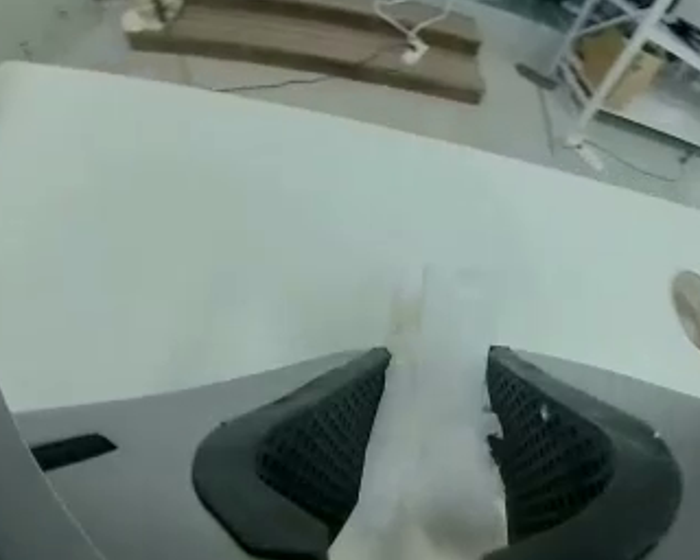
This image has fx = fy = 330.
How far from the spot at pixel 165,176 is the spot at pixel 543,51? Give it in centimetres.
The real-world distance between the spot at pixel 543,51 and the spot at pixel 165,176 is approximately 240.0 centimetres.
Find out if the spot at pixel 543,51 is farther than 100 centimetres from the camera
Yes.
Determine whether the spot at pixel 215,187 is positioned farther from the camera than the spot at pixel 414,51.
No.
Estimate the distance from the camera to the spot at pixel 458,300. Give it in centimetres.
Measured from the camera, the spot at pixel 458,300 is 13.6 centimetres away.
